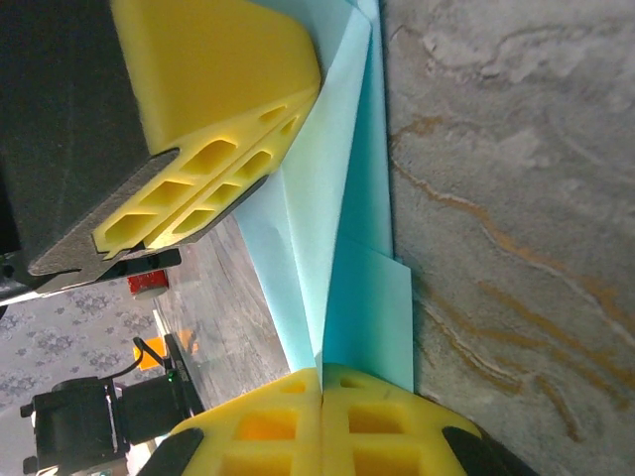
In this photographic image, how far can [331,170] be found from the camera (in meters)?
0.083

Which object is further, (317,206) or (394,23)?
(317,206)

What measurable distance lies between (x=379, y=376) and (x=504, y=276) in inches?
1.61

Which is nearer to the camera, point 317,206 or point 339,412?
point 339,412

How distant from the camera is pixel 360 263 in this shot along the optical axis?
0.269 feet

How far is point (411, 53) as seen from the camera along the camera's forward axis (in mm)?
63

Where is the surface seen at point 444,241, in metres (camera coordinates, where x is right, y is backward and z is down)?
(0.021, -0.064, 0.000)

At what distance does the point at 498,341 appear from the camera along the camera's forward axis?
0.189 feet

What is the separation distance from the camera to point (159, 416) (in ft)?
1.335

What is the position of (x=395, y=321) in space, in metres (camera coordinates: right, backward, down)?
(0.015, -0.077, 0.017)

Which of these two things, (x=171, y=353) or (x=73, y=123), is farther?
(x=171, y=353)

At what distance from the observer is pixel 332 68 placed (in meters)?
0.077

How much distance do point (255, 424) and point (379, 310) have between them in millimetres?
32

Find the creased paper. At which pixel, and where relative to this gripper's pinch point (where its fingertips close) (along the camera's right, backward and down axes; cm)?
(332, 249), offset (0.2, 0.7, -3.3)

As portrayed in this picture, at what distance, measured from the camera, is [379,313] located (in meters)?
0.080

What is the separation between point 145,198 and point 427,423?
69 mm

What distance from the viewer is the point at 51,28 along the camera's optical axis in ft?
0.217

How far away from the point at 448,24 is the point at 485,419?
0.061m
